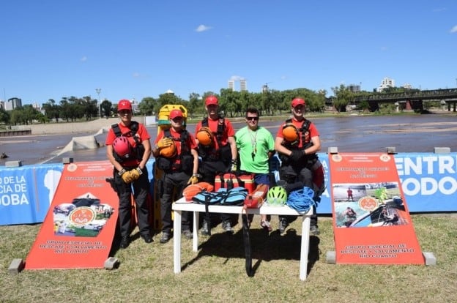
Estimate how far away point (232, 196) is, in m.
4.39
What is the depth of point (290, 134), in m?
5.07
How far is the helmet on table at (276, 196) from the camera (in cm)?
433.6
